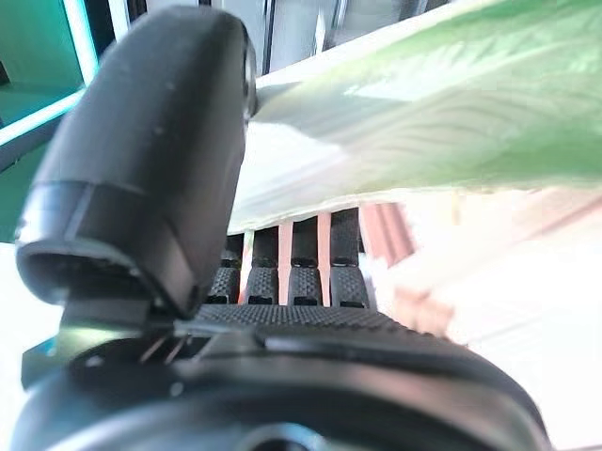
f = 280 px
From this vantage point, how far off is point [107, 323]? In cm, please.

about 5.3 centimetres

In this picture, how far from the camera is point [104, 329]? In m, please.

about 0.053 metres

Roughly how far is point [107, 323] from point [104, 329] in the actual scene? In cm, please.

about 0.1 centimetres

